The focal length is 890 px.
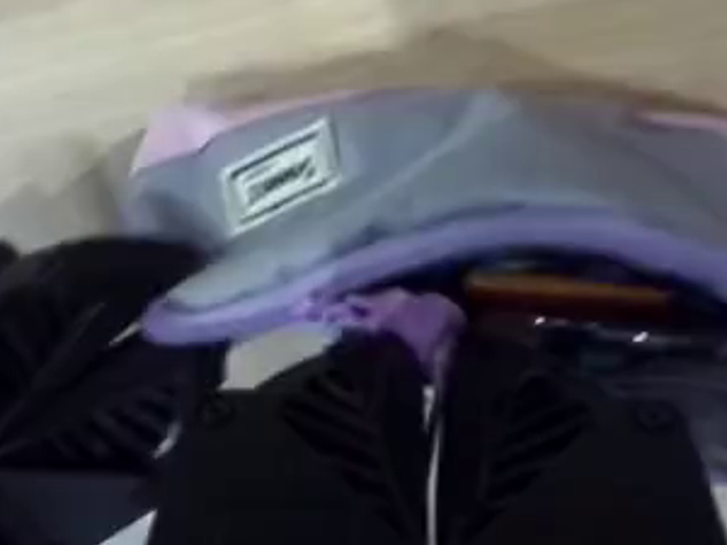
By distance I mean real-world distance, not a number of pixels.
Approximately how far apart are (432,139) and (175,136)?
97 millimetres

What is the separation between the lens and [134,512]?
26.5 centimetres

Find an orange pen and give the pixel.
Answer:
(556, 294)

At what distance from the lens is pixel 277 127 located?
0.26 meters

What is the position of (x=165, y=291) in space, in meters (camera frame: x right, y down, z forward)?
(-0.056, 0.006, 0.258)

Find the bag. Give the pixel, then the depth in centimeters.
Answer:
(493, 173), 21.8 centimeters

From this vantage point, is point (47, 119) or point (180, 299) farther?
point (47, 119)

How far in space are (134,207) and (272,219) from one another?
70mm

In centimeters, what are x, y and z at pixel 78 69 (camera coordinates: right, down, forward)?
(-10.3, -7.4, 33.1)

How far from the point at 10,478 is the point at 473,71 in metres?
0.19

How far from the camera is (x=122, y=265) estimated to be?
258 millimetres

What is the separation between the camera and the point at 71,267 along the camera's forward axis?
0.25 m

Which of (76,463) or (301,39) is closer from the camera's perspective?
(76,463)

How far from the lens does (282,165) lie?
0.25 metres

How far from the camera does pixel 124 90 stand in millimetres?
330

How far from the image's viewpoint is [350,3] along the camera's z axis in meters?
0.29

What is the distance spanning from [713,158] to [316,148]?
10.7 cm

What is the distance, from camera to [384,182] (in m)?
0.23
